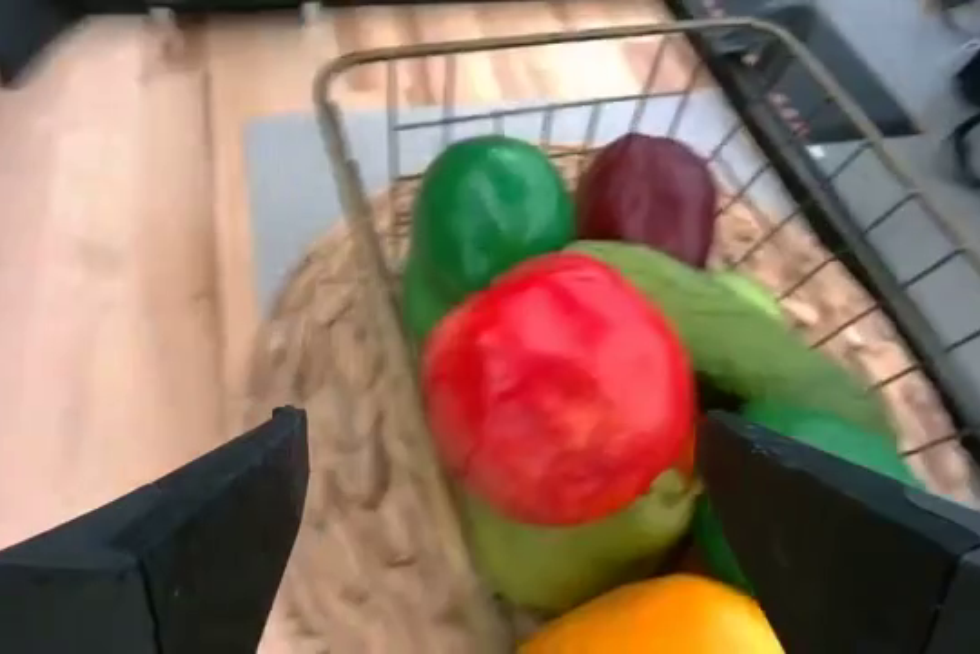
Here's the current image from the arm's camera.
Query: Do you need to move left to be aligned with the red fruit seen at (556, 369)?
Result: No.
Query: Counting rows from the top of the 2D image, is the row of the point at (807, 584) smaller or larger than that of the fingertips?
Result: Larger.
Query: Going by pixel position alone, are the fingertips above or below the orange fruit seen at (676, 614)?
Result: Above.
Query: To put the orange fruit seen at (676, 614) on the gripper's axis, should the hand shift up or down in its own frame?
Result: Down.
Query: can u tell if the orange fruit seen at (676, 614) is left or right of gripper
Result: Right.
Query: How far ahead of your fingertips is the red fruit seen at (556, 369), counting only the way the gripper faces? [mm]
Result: ~45 millimetres.
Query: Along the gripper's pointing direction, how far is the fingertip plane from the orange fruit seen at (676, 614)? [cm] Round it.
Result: ~3 centimetres.
